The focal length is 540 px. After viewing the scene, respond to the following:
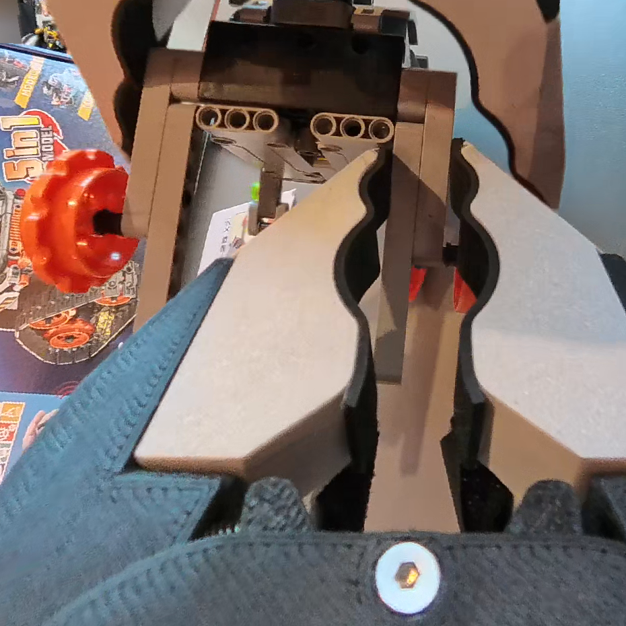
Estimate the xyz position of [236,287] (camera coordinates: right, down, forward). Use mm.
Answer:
(-12, -6, 94)

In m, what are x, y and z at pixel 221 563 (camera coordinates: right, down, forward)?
(-0.007, 0.022, 0.060)

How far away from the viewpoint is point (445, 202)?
139 millimetres

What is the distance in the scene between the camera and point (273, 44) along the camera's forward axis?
0.148 m

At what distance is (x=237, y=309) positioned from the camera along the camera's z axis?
0.090 m

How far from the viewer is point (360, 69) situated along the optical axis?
0.143 metres

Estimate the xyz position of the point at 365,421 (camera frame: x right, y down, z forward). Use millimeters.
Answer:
(8, 14, 81)

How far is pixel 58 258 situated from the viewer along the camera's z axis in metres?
0.160

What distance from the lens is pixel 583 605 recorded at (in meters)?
0.051

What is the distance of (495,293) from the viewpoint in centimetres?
8.4

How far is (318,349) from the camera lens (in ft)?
0.269

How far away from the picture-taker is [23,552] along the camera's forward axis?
0.228 ft
